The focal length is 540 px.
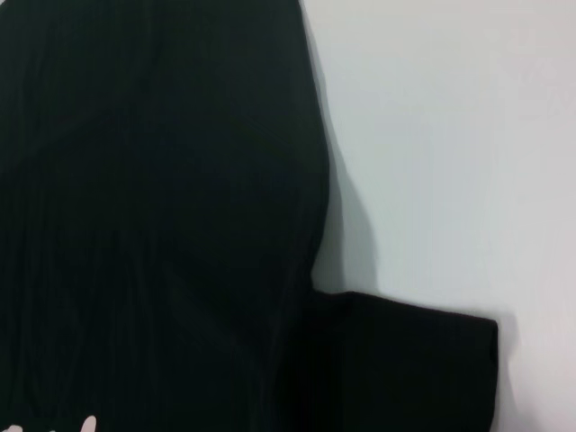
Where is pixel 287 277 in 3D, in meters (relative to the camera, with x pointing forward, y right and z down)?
(0.269, -0.003, 0.030)

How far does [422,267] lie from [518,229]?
4.1cm

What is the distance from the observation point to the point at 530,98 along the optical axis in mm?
225

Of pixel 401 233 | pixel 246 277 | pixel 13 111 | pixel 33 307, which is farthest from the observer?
pixel 13 111

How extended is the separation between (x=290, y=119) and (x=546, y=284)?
6.15 inches

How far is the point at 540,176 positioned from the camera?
0.699 feet

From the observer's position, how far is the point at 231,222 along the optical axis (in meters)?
0.30

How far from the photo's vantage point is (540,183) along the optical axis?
21.2 cm

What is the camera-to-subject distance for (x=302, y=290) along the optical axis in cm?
26.0

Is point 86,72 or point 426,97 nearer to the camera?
point 426,97

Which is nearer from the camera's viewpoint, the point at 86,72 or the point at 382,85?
the point at 382,85

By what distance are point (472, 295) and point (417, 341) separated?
1.12 inches

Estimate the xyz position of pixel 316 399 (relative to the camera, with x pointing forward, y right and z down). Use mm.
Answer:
(240, 10, 80)

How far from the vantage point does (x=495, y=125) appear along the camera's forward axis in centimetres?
23.0

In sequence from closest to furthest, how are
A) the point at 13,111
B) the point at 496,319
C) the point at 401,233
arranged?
the point at 496,319 → the point at 401,233 → the point at 13,111

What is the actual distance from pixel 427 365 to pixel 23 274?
0.32 metres

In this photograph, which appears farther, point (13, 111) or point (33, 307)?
point (13, 111)

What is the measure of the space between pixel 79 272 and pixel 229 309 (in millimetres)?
142

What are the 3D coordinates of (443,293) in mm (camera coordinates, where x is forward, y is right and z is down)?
(222, 61, 31)

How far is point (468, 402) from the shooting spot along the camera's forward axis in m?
0.20

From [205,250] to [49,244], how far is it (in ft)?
0.53

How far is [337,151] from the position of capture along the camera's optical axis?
10.79 inches

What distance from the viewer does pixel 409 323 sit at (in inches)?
8.82
